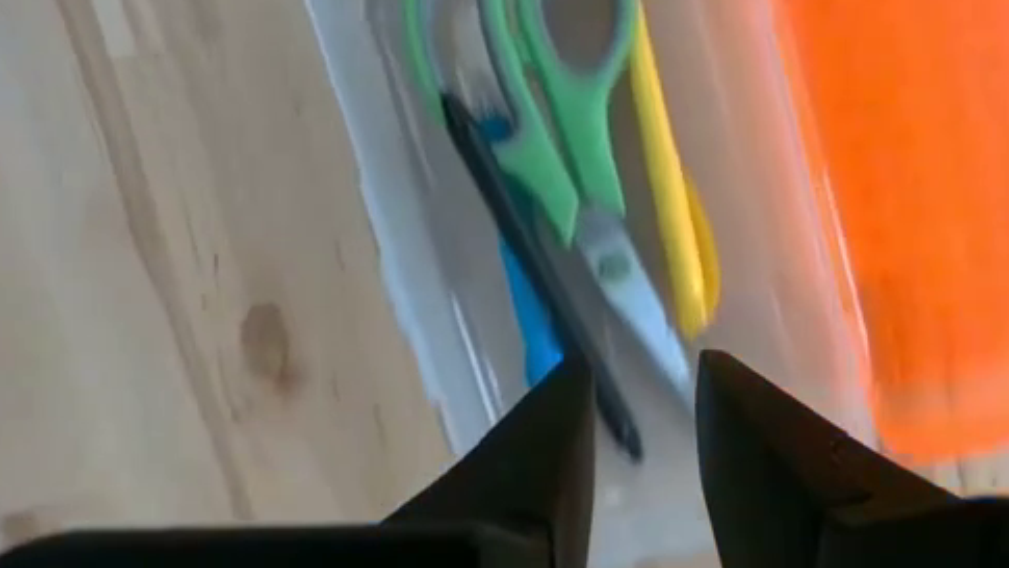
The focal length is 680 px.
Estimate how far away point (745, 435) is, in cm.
7.6
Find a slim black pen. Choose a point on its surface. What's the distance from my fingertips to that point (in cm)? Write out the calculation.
Where the fingertips would meet: at (641, 377), depth ≈ 10.9 cm
Slim black pen: at (473, 148), depth ≈ 20.8 cm
Forward = object depth − fingertip depth = 20.8 − 10.9 = 9.9 cm
Right of the fingertips ≈ -4.2 cm
Down from the fingertips ≈ -5.4 cm
Total distance = √(forward² + right² + down²) = √(9.9² + (-4.2)² + (-5.4)²) = 12.0 cm
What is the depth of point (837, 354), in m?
0.229
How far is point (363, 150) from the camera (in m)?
0.216
